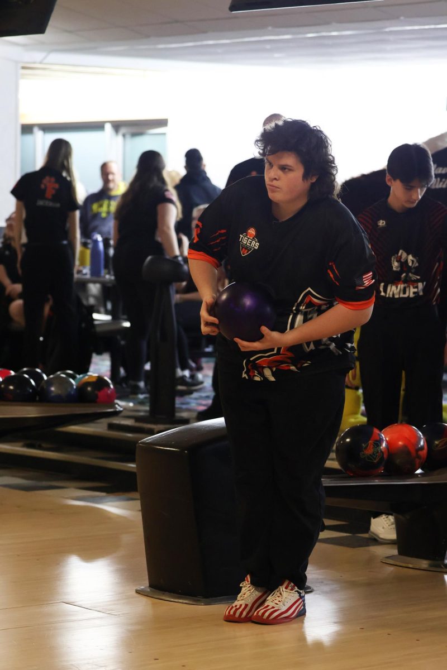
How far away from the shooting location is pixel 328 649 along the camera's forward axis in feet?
15.0

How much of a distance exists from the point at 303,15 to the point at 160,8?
1335 millimetres

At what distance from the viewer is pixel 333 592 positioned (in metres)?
5.60

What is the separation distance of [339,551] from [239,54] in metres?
13.8

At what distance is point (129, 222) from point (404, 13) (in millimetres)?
4889

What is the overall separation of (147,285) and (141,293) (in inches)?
3.2

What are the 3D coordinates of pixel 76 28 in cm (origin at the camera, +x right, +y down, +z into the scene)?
(-150, -313, 1847)

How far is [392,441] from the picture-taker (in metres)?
6.13

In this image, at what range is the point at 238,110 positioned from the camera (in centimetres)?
2359

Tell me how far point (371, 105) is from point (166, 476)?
15647 mm

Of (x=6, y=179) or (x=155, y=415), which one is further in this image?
(x=6, y=179)

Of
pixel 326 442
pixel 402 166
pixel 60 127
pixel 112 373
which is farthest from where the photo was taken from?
pixel 60 127

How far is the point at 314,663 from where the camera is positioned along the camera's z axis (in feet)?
14.4

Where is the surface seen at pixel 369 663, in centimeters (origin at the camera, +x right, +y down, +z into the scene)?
(35, 79, 437)

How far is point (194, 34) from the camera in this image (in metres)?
18.5

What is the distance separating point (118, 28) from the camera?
18.3 meters

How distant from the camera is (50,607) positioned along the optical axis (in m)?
5.16

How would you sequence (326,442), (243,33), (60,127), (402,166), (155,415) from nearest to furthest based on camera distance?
(326,442) < (402,166) < (155,415) < (243,33) < (60,127)

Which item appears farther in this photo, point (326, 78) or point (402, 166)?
point (326, 78)

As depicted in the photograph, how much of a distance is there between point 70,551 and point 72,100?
20325 millimetres

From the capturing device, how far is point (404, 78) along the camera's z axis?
793 inches

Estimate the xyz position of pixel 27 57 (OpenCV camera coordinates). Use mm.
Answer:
(-2254, -3190, 20816)

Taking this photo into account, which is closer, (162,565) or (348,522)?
(162,565)
